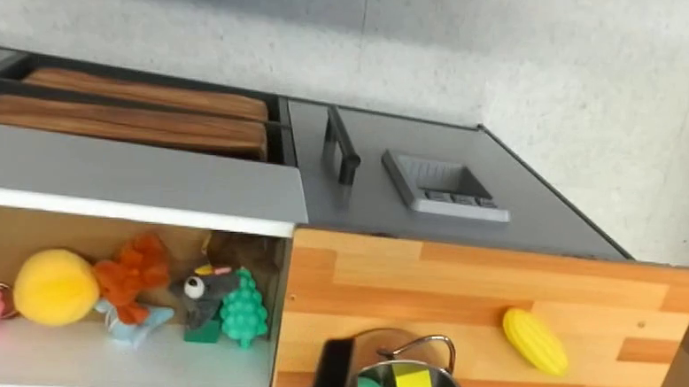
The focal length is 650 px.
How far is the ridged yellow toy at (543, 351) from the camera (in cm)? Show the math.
True size ≈ 7.8 cm
Endpoints: (506, 310), (565, 374)
Size in pixels = √((565 − 506)² + (374 − 310)²) = 87 px
Distance from the camera = focal length × true size / size in pixels = 650 × 7.8 / 87 = 58.3 cm
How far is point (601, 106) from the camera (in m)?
1.170
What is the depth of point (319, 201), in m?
0.597
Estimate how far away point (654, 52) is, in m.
1.141
